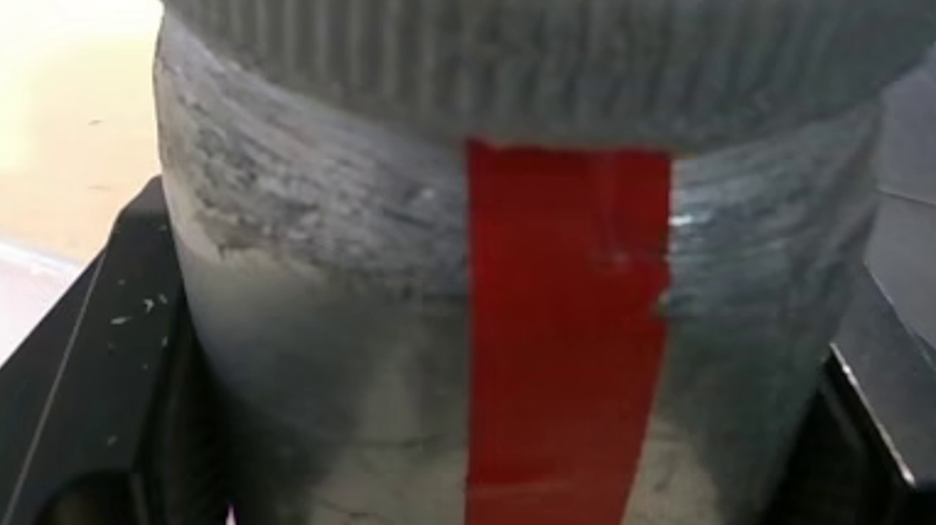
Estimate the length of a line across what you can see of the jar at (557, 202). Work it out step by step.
Physical size ≈ 4.4 cm
Endpoints: (168, 202), (875, 202)
Apparent size = 875 − 168 = 707 px
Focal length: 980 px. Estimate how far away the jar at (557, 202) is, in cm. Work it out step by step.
Depth = focal length × physical size ÷ apparent size = 980 × 4.4 ÷ 707 = 6.1 cm
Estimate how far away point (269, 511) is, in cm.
6.9
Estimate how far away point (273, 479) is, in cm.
6.6
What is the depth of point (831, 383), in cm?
6.3
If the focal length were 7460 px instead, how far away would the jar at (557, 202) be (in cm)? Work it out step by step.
Depth = focal length × physical size ÷ apparent size = 7460 × 4.4 ÷ 707 = 46.4 cm
